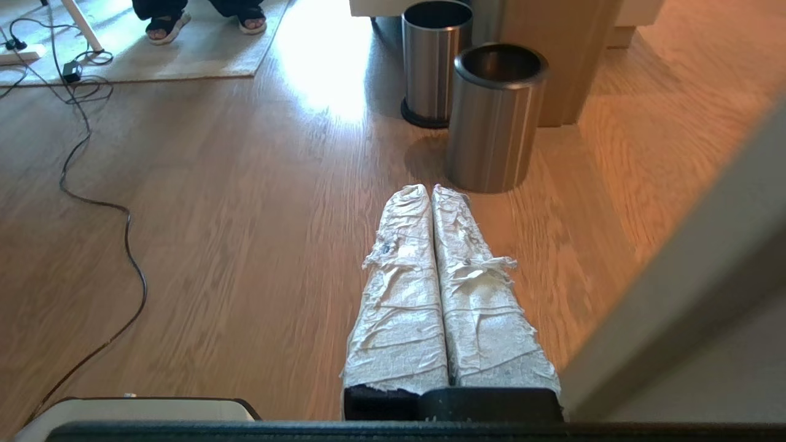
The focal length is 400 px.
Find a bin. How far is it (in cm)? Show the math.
Position in the image: (500, 69)
Endpoints: (490, 192), (503, 43)
Apparent size = sqrt((503 - 490)^2 + (192 - 43)^2) = 150 px
Actual size: about 35.9 cm
Depth = focal length * actual size / apparent size = 400 * 35.9 / 150 = 95.7 cm
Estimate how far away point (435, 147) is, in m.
1.172
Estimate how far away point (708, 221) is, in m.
0.282
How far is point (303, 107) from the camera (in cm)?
134.0
